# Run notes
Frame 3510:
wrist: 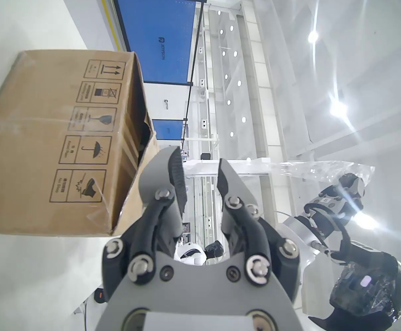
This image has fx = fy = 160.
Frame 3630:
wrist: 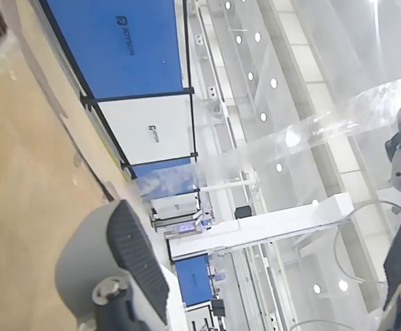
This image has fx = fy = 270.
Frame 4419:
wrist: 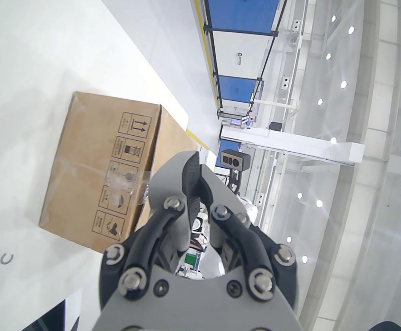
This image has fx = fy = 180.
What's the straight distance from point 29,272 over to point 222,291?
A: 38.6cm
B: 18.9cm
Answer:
A
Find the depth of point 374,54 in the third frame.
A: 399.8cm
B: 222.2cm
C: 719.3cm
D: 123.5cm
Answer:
A
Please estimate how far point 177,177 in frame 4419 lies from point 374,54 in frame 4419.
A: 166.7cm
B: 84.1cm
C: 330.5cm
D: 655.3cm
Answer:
D
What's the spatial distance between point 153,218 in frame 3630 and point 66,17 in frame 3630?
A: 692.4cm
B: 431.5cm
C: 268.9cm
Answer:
B
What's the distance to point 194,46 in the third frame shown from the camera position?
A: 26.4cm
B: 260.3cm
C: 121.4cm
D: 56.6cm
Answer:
B
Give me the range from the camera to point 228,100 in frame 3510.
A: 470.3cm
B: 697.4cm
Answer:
B
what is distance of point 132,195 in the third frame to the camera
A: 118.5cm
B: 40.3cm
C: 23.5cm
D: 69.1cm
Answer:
C
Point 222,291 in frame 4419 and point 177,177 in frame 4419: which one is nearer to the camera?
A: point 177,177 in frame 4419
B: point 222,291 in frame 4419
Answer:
B
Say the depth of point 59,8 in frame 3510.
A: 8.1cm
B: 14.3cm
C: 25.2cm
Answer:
C
